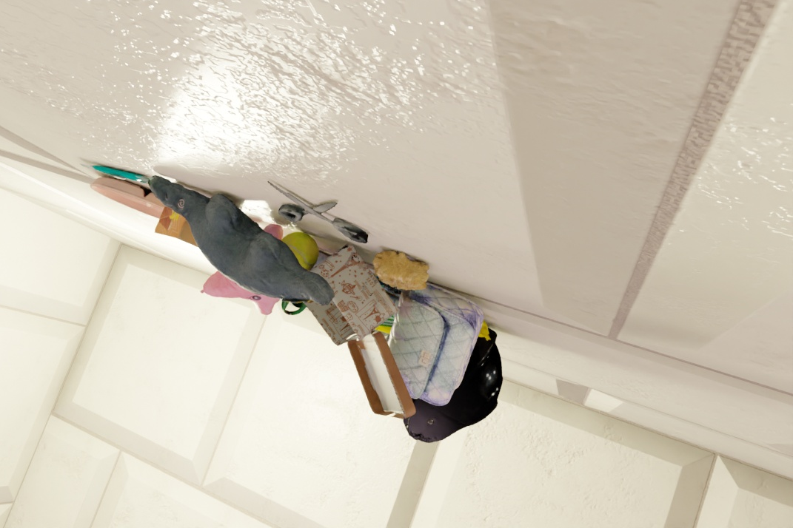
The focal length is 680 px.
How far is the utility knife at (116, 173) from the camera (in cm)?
113.8
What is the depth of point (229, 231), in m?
0.954
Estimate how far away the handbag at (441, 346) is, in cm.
110.2
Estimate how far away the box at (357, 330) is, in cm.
105.9
